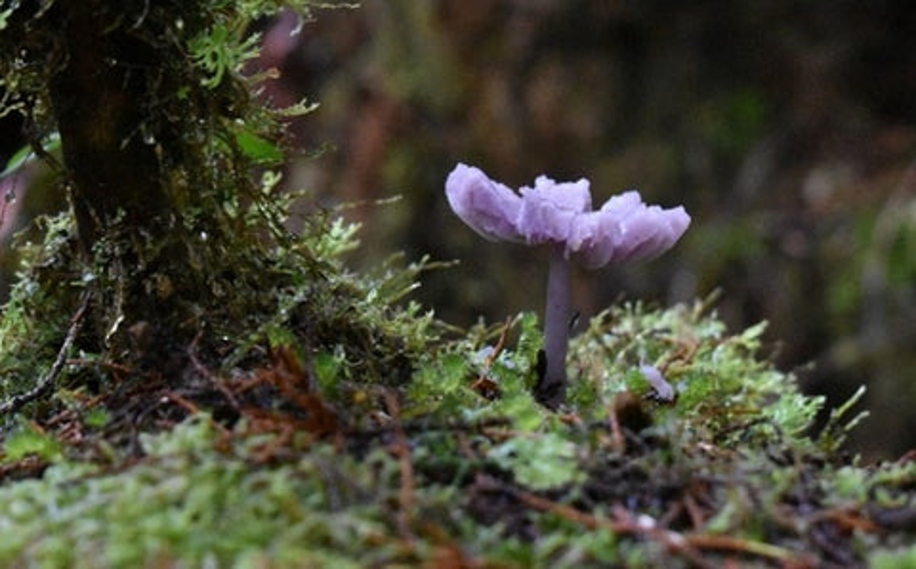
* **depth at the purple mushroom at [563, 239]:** 0.334 metres
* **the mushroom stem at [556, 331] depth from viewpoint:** 0.345 metres
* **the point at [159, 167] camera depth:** 0.336 metres
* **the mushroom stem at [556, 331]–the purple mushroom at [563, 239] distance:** 0.020 metres
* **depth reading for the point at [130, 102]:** 0.332 metres
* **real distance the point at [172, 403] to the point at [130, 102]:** 0.061 metres
